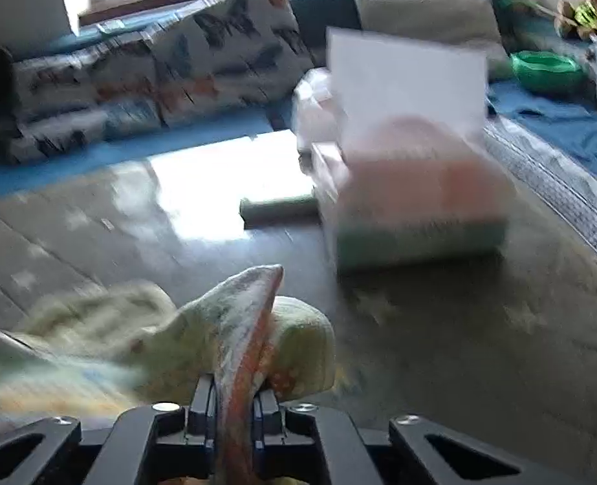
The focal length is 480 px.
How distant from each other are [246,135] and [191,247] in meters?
1.14

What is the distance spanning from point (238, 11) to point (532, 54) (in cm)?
112.1

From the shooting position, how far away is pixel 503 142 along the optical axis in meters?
1.20

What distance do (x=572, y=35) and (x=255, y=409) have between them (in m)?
1.97

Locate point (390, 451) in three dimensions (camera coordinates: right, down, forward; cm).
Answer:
(1.8, 3.9, 8.3)

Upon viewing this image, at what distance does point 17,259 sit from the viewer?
0.37 metres

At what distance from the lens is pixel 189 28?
1636 millimetres

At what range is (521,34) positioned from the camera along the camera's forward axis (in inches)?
70.00

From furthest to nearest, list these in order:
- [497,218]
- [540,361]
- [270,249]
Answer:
[270,249], [497,218], [540,361]

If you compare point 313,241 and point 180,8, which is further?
point 180,8

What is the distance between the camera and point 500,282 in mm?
287

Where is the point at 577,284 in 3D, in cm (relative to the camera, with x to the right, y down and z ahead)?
(18.3, 2.4, 27.5)

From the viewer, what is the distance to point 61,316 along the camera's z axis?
274 millimetres

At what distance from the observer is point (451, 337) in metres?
0.25

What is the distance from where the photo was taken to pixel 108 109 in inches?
63.04

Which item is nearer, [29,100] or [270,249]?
[270,249]

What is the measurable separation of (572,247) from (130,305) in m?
0.30

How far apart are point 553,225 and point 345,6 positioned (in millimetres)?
1706

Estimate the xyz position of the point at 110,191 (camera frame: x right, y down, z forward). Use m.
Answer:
(-0.187, -0.053, 0.455)

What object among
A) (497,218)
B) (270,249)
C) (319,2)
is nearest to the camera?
(497,218)

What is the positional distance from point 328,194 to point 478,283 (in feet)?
0.36

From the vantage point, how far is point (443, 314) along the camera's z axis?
10.59 inches
